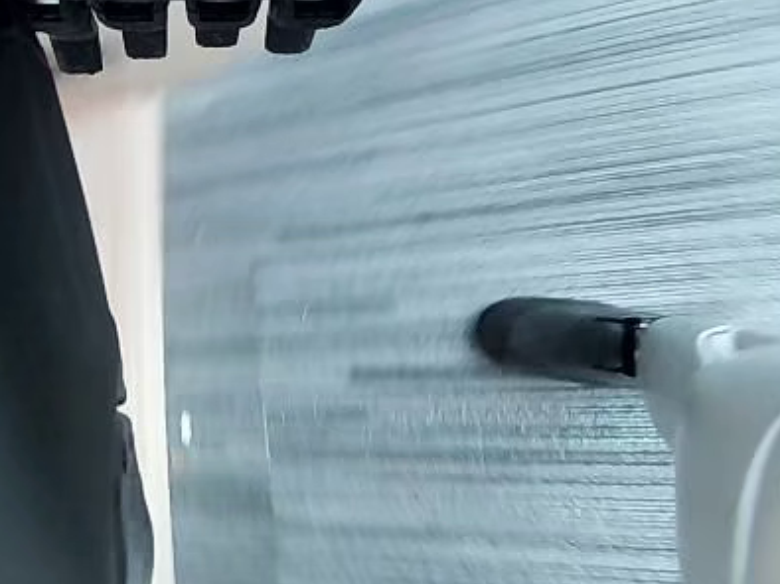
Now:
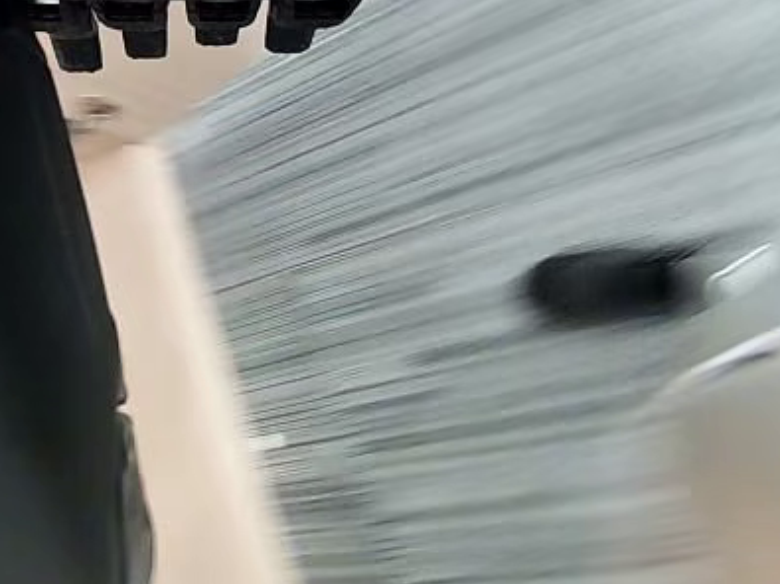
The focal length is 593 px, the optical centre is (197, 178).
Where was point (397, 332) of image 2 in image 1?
[346, 344]
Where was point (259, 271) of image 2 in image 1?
[222, 257]
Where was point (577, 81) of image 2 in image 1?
[574, 135]
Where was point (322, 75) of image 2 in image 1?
[326, 76]
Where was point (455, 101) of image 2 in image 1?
[451, 129]
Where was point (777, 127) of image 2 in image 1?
[754, 220]
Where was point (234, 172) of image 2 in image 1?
[217, 154]
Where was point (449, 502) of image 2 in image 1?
[360, 517]
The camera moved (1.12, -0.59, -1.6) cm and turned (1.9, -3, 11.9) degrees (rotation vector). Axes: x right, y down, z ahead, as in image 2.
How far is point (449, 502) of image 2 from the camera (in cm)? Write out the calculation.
Match in image 1: (360, 517)
Lens distortion: small
With the camera's turn undone = (360, 517) rotated by (-1.9, 3, -11.9) degrees = (469, 504)
Parallax in x = 469 - 449 = 20 px
Pixels from centre = 469 - 197 = 272 px
Depth = (focal length * move right - pixels from centre * move ahead) / parallax = (593 * 1.12 - 272 * (-1.6)) / 20 = (664.16 - (-435.2)) / 20 = 1099.36 / 20 = 55.0 cm
